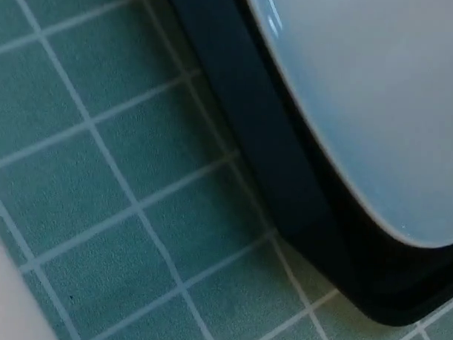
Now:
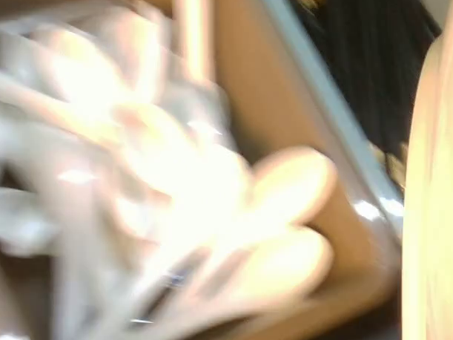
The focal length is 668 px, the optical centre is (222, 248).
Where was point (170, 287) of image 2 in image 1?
out of view
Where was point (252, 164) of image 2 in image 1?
out of view
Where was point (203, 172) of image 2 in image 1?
out of view
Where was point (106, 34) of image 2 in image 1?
out of view
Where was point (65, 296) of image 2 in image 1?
out of view
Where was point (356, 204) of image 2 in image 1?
out of view
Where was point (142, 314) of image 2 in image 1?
out of view
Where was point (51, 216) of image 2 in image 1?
out of view
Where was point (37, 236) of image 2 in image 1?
out of view
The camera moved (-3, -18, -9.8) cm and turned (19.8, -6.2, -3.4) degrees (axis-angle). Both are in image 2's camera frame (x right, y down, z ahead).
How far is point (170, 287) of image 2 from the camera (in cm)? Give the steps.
In image 1: out of view, so can't triangulate
Depth by eye ≈ 39.0 cm
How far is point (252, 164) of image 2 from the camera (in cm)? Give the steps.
In image 1: out of view, so can't triangulate
Depth by eye ≈ 45.2 cm
